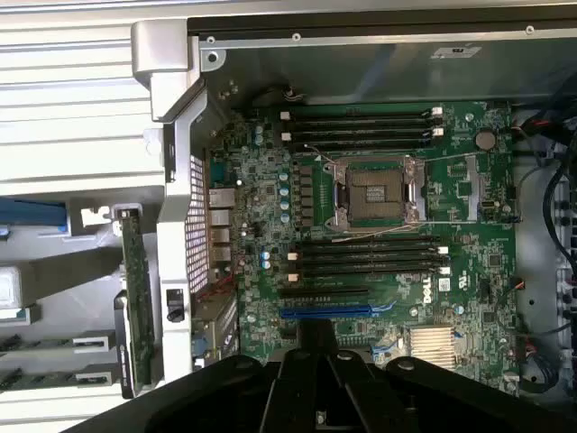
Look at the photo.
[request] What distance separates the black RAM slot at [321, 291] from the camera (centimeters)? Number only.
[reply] 35.6
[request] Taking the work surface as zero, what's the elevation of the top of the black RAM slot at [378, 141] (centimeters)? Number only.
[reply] 1.6
